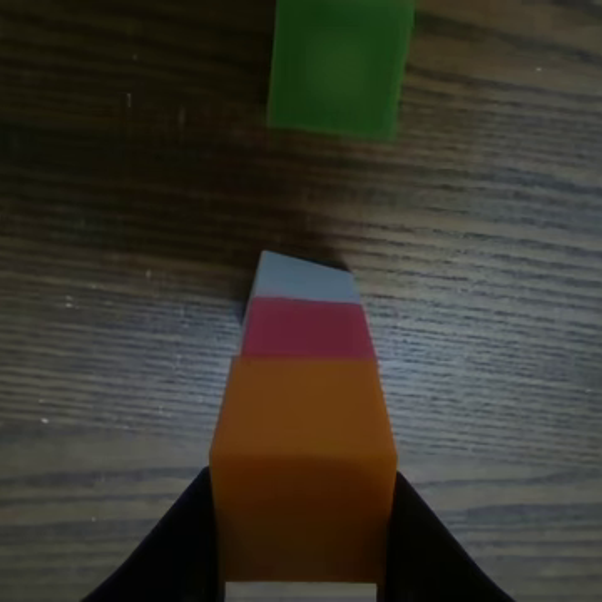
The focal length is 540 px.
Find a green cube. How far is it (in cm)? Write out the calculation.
Pixel: (341, 42)
Endpoints: (272, 59), (404, 70)
Apparent size = √((404 - 272)² + (70 - 59)²) = 132 px
Real size ≈ 2.5 cm
Depth = focal length · real size / apparent size = 540 · 2.5 / 132 = 10.2 cm
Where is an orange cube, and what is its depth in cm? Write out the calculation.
Pixel: (303, 443)
Endpoints: (211, 469), (395, 469)
Apparent size = 395 - 211 = 184 px
Real size ≈ 2.6 cm
Depth = focal length · real size / apparent size = 540 · 2.6 / 184 = 7.6 cm
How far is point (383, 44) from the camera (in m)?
0.101
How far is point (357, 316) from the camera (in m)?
0.115
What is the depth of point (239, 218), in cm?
14.2
